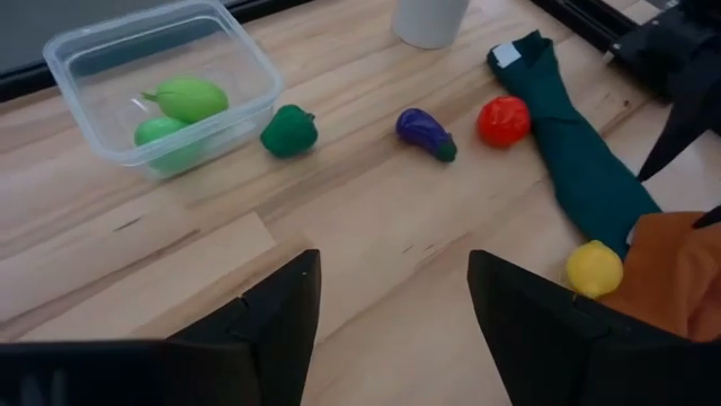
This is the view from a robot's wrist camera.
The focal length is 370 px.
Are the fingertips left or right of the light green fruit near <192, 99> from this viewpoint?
right
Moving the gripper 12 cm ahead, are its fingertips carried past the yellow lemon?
no
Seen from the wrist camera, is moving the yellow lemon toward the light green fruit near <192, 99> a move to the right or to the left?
left
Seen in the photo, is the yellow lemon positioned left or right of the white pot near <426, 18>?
right
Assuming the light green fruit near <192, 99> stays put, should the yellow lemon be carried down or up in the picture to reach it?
up
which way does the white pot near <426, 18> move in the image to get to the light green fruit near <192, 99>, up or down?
down
